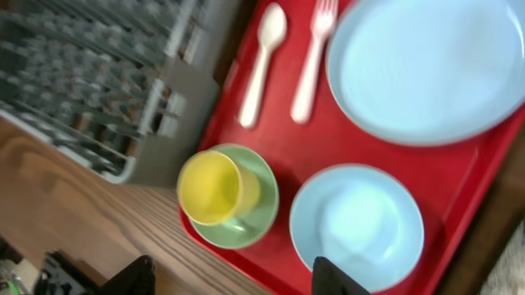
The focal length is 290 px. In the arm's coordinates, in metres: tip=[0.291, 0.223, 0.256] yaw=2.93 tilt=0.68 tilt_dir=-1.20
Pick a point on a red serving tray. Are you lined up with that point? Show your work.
Red serving tray: at (445, 173)
Spot straight below the gripper: (326, 218)
Gap right in the picture ~ 0.114 m
Gap up in the picture ~ 0.048 m
Picture right, in the arm's axes = (cos(yaw), sin(yaw)) = (cos(2.93), sin(2.93)) = (-0.978, 0.210)
Picture up, in the arm's axes = (-sin(yaw), cos(yaw)) = (-0.210, -0.978)
Move = gap right * picture right + gap up * picture up = 0.114 * (-0.978, 0.210) + 0.048 * (-0.210, -0.978) = (-0.122, -0.023) m
Target = tip + move = (0.291, 0.223) + (-0.122, -0.023) = (0.169, 0.200) m
Length of the move = sqrt((-0.122)**2 + (-0.023)**2) = 0.124 m
Lined up (within 0.02 m)? 0.124 >= 0.02, so no
